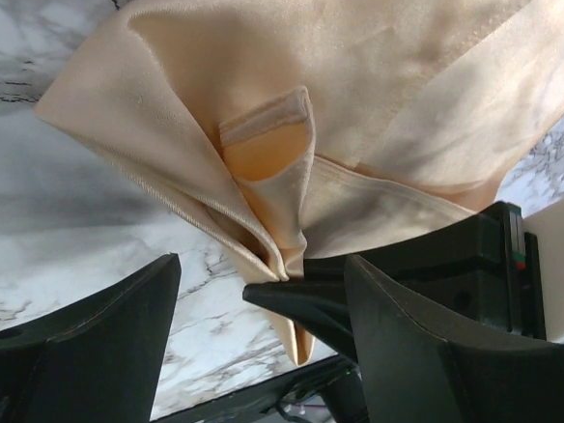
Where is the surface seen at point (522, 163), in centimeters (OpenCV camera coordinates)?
(20.9, -4.1, 32.8)

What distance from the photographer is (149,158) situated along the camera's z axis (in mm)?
114

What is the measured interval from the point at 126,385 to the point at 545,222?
164mm

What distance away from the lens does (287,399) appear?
0.499m

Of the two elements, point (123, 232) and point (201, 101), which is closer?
point (201, 101)

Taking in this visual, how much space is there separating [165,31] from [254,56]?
3.1 centimetres

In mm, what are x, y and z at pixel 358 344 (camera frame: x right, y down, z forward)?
(25, 43, 122)

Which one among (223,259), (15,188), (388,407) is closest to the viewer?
(388,407)

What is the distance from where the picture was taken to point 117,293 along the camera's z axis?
10.1 cm

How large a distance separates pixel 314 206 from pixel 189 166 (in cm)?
10.0

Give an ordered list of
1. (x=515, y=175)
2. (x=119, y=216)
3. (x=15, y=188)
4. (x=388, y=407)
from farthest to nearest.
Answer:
(x=515, y=175), (x=119, y=216), (x=15, y=188), (x=388, y=407)

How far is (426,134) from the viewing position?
212mm

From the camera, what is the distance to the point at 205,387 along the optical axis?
33.3 cm

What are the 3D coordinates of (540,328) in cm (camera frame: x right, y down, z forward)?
(9.4, 4.3, 13.6)

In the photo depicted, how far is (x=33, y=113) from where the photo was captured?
104 mm

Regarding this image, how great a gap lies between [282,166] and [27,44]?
77 millimetres

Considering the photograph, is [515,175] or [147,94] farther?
[515,175]

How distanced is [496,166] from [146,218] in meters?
0.268

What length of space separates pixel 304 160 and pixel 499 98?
0.553ft

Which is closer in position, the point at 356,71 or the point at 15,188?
the point at 15,188

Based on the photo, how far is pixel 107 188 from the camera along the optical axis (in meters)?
0.134

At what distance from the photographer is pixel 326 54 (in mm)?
137

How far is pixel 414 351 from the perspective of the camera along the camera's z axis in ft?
0.240
